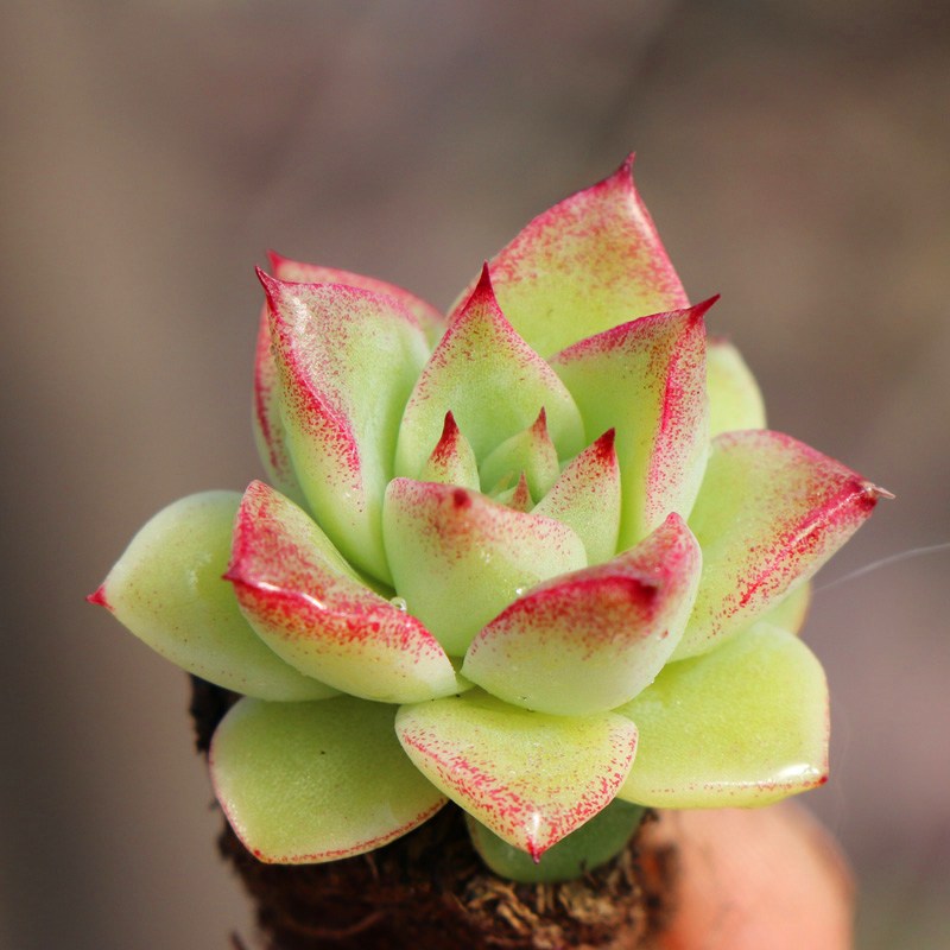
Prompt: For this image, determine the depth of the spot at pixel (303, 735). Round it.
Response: 4 inches

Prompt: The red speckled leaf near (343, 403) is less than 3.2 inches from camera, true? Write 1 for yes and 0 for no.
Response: 0

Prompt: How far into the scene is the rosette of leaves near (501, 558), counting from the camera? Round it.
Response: 4 inches

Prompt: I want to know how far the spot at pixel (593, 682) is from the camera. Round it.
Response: 4 inches

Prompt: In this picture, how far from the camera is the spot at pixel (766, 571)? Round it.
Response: 4 inches

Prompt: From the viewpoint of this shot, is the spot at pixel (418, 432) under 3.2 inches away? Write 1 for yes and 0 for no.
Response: 0

